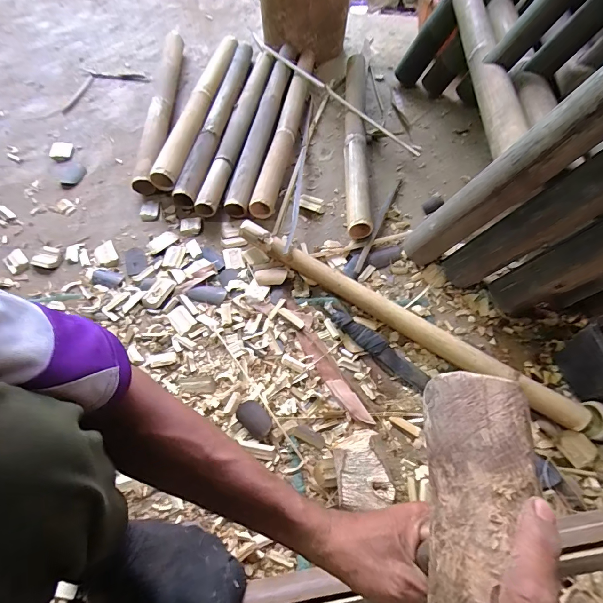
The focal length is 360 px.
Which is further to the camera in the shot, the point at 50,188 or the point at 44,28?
the point at 44,28

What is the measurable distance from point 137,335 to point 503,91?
752 millimetres

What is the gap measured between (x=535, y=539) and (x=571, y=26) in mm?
774

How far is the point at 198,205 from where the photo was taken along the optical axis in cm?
74.9

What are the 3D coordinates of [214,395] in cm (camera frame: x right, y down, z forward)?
(-14.2, 15.4, 58.9)

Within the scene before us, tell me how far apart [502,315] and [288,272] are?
40.4 cm

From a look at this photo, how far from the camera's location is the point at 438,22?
87.4 cm

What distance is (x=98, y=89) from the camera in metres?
1.01

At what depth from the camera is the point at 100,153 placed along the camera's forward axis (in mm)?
893

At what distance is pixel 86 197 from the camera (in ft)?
2.66

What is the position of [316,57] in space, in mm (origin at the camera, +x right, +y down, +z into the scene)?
(46, -736, 1087)

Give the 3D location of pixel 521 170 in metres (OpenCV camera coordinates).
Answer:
(0.309, -0.184, 0.507)

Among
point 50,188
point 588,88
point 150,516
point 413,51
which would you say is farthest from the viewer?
point 413,51

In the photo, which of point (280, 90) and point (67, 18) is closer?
point (280, 90)

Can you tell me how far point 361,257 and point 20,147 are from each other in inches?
34.34

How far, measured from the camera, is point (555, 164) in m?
0.49

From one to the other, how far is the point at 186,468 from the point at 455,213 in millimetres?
540

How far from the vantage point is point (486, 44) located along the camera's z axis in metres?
0.68

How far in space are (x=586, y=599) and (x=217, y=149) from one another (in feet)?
3.24

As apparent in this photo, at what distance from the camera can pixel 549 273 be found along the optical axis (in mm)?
557

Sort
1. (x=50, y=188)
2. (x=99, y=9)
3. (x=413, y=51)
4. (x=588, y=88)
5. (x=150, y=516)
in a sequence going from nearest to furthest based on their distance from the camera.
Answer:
(x=588, y=88)
(x=150, y=516)
(x=50, y=188)
(x=413, y=51)
(x=99, y=9)

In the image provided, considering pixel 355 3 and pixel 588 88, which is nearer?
pixel 588 88

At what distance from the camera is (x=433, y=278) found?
0.70 metres
